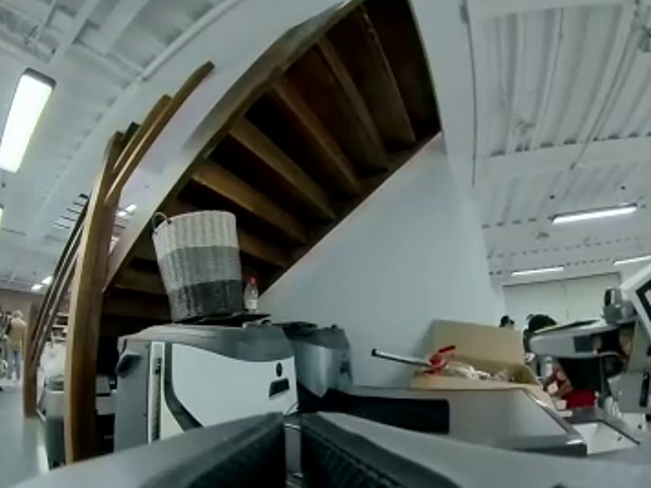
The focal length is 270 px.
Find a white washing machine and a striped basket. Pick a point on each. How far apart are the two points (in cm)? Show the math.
White washing machine: at (198, 382), depth ≈ 82.4 cm
Striped basket: at (198, 265), depth ≈ 104.9 cm
Gap in the image plane ≈ 39.3 cm
Depth gap = 104.9 - 82.4 = 22.5 cm
Straight-line distance = √(gap in the image plane² + depth gap²) = √(39.3² + 22.5²) = 45.3 cm
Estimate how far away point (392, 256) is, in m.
1.939
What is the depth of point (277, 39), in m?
1.016
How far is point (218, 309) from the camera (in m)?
1.061
